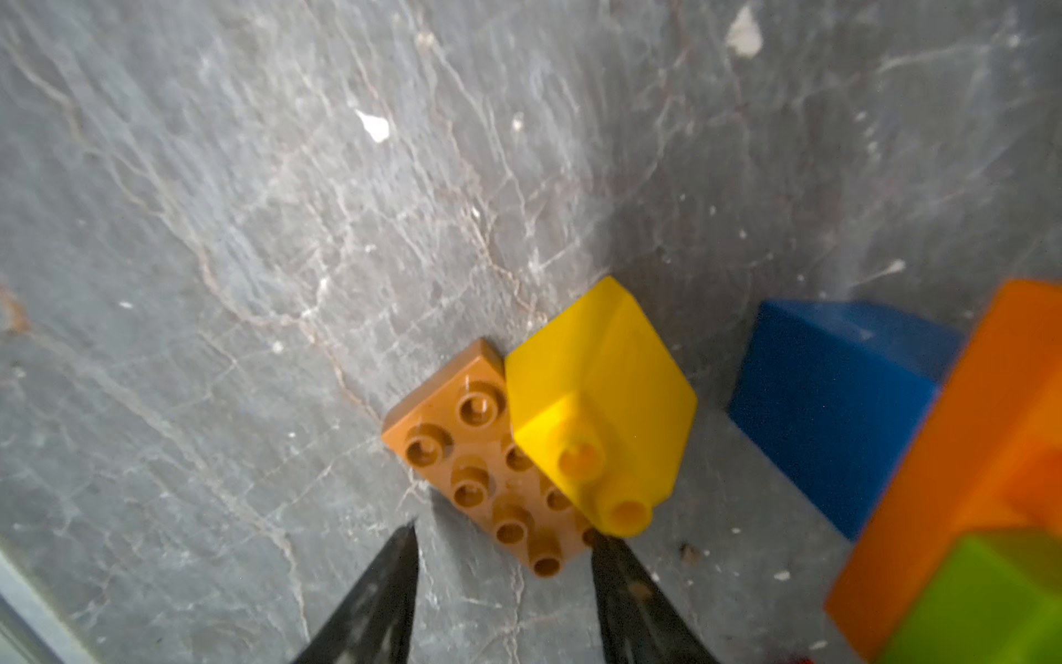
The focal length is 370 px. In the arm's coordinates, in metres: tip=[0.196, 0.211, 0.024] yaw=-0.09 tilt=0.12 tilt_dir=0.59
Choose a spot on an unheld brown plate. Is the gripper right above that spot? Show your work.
Unheld brown plate: pixel (477, 454)
Spot straight below the gripper: (513, 545)
Error right in the picture ≈ -0.008 m
Error up in the picture ≈ 0.028 m
Picture right, in the arm's axes = (cos(yaw), sin(yaw)) = (cos(-0.09), sin(-0.09)) = (0.996, -0.090)
Picture up, in the arm's axes = (-sin(yaw), cos(yaw)) = (0.090, 0.996)
Move = error right × picture right + error up × picture up = -0.008 × (0.996, -0.090) + 0.028 × (0.090, 0.996) = (-0.005, 0.029) m
Target = tip + move = (0.196, 0.211) + (-0.005, 0.029) = (0.191, 0.240) m
Length of the move = √((-0.005)² + 0.029²) = 0.029 m
Lined up (within 0.02 m)? 0.029 ≥ 0.02, so no
